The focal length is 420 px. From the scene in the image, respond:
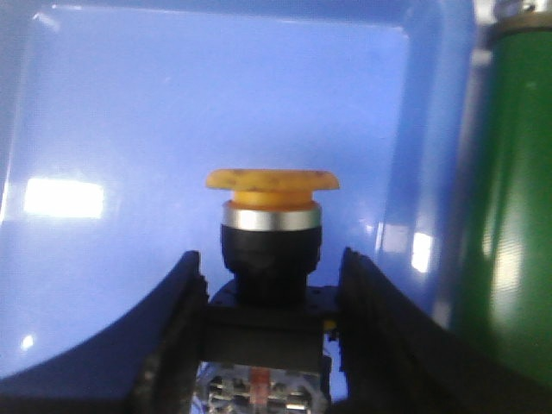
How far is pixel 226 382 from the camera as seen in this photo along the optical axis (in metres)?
0.112

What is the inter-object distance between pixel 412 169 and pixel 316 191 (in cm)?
5.5

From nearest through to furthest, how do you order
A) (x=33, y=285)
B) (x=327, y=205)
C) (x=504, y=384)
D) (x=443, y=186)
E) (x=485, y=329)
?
(x=504, y=384), (x=485, y=329), (x=443, y=186), (x=327, y=205), (x=33, y=285)

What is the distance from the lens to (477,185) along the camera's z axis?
15.8cm

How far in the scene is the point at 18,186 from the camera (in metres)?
0.252

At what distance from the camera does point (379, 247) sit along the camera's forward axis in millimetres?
215

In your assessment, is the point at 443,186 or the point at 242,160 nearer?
the point at 443,186

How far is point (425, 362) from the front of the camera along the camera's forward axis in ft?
0.233

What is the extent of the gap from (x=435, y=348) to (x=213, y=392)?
64 millimetres

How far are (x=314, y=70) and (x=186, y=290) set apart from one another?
0.161 m

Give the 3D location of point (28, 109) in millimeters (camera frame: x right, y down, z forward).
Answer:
(-148, -47, 254)

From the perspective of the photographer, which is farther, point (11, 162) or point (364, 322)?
point (11, 162)

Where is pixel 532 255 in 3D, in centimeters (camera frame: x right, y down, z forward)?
(8.6, 2.3, 14.4)

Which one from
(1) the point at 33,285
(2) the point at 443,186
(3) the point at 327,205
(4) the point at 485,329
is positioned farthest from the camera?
(1) the point at 33,285

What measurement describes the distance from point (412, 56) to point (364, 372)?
15.7cm

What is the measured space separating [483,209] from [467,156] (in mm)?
23

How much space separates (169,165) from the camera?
0.786 ft

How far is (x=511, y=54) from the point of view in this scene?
150 mm

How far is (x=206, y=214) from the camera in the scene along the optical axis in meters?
0.234

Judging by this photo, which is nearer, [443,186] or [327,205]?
[443,186]

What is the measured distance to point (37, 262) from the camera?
0.813 ft

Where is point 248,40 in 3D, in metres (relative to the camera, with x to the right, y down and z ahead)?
(-0.016, -0.082, 0.236)
